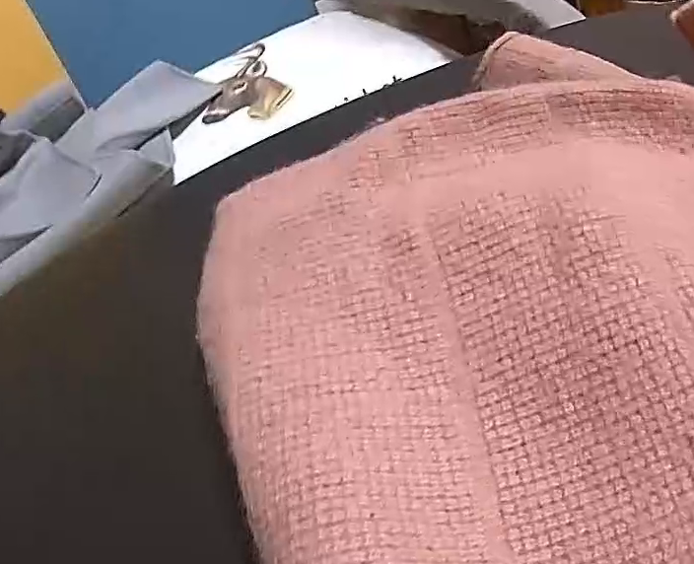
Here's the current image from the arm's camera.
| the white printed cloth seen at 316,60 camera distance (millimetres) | 681 |
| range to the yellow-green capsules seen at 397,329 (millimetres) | Not in view. |
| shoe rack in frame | False. |
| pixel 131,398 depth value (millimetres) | 200 |
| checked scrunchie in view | False. |
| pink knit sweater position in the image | 630,380 |
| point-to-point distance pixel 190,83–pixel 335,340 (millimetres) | 586 |
